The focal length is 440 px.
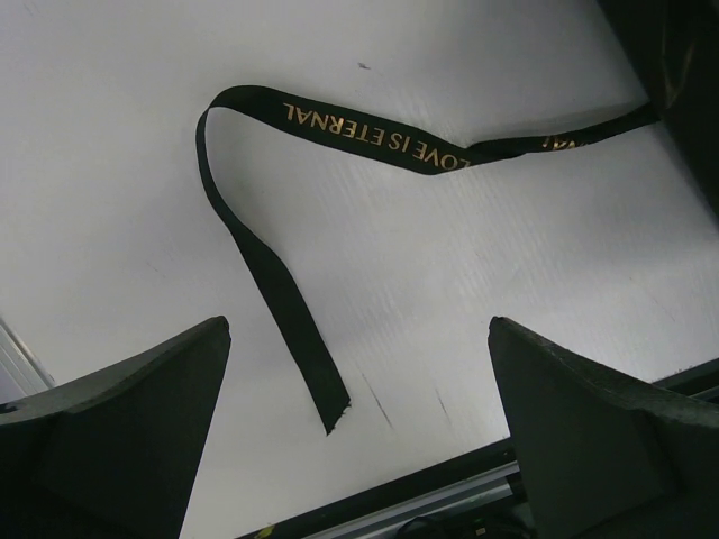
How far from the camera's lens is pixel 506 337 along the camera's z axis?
0.432ft

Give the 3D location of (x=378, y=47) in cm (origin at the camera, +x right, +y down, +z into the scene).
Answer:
(0.9, -12.9, 24.6)

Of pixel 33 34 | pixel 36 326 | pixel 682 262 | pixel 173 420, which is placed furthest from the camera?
pixel 36 326

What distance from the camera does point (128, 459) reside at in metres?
0.087

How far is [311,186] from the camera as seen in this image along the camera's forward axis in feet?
0.888

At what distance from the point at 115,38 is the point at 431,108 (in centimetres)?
18.6

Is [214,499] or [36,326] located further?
[214,499]

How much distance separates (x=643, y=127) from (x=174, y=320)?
1.044 ft

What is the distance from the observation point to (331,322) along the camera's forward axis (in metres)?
0.297

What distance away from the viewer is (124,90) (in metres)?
0.257

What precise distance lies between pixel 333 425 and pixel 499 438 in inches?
4.80

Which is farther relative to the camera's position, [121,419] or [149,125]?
[149,125]

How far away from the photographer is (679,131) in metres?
0.249

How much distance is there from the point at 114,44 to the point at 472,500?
0.389 m

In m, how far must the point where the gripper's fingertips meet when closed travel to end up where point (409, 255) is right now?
0.139

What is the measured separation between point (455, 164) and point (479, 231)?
0.045m

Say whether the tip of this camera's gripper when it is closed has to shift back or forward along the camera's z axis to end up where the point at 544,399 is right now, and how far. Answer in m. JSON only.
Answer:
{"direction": "back", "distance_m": 0.046}

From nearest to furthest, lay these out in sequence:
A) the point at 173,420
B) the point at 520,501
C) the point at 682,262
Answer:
the point at 173,420, the point at 682,262, the point at 520,501

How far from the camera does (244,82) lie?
254 mm

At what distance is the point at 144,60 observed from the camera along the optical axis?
0.252 m

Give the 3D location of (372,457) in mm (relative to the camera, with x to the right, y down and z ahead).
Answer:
(8, 135, 329)

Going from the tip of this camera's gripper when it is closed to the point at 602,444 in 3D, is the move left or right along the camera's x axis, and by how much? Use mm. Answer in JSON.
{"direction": "right", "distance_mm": 45}

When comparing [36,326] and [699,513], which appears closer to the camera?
[699,513]

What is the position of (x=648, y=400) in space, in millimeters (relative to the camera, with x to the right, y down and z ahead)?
(51, 22, 78)

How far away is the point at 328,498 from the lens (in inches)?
13.44

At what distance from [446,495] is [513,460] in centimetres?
5.9

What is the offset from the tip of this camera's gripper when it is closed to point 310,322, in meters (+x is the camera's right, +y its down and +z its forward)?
(-0.033, 0.014, 0.148)
